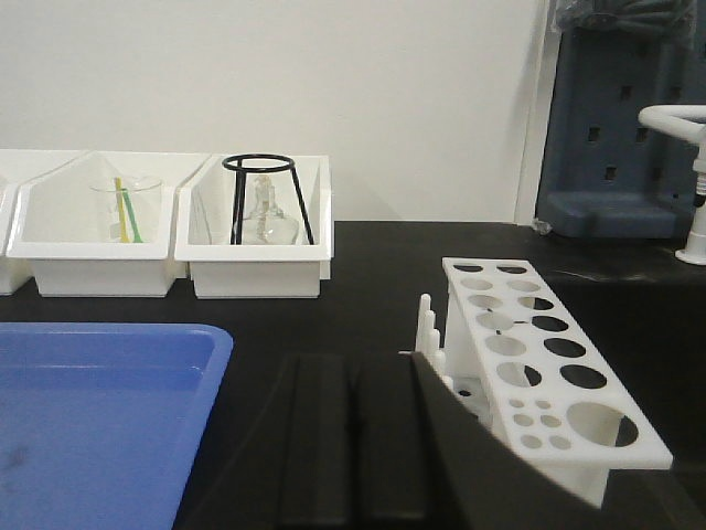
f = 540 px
d_depth(the spot at (449, 82), the white rack at (535, 353))	45.7 centimetres
nearest pick (the spot at (62, 180), the spot at (403, 160))	the spot at (62, 180)
the spot at (351, 31) range from camera	74.1 centimetres
